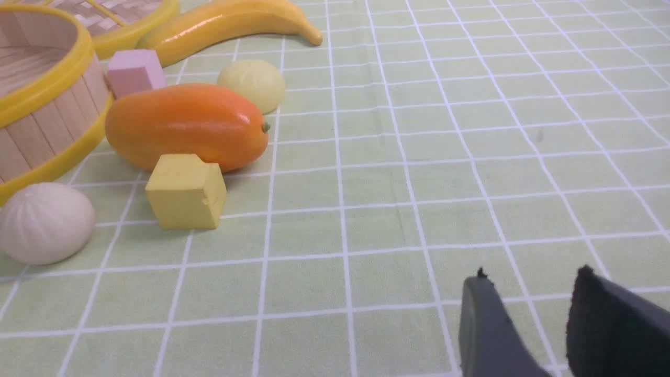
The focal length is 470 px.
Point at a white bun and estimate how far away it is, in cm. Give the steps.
Position in the image: (44, 222)
Edge pixels: (47, 182), (47, 264)
Size in pixels = 264 − 182 = 82 px
Real size ≈ 4.9 cm
Distance = focal length × real size ÷ size in pixels = 470 × 4.9 ÷ 82 = 28.1 cm
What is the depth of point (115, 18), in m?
0.504
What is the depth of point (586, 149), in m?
0.346
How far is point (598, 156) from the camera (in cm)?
34.0
